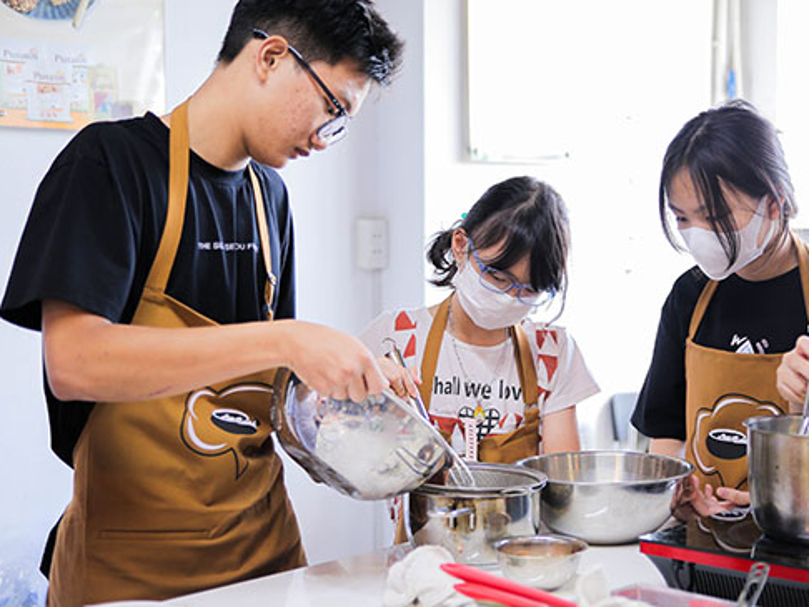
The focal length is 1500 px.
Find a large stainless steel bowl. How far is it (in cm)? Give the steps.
Location: (357, 439)
Opposite edges: (272, 411), (441, 468)
Size in the image = sqrt((441 - 272)**2 + (468 - 411)**2) = 178 px
Actual size ~ 19.5 cm
Distance from the camera = focal length * actual size / size in the image = 1500 * 19.5 / 178 = 164.3 cm
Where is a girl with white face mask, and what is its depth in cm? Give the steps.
Location: (749, 305)
Opposite edges: (746, 501), (749, 105)
Size in the image = sqrt((749 - 746)**2 + (501 - 105)**2) = 396 px
Actual size ~ 54.2 cm
Distance from the camera = focal length * actual size / size in the image = 1500 * 54.2 / 396 = 205.3 cm
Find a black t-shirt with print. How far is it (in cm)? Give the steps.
Location: (127, 230)
Opposite edges: (10, 276), (287, 200)
Size in the image = sqrt((287 - 10)**2 + (276 - 200)**2) = 287 px
Actual size ~ 33.3 cm
Distance from the camera = focal length * actual size / size in the image = 1500 * 33.3 / 287 = 174.0 cm
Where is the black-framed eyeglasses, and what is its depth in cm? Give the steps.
Location: (342, 113)
Opposite edges: (257, 29), (343, 135)
Size in the image = sqrt((343 - 257)**2 + (135 - 29)**2) = 136 px
Actual size ~ 16.9 cm
Distance from the camera = focal length * actual size / size in the image = 1500 * 16.9 / 136 = 186.4 cm
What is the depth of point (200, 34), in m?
2.657
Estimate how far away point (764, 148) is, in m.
2.069
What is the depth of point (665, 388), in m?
2.138
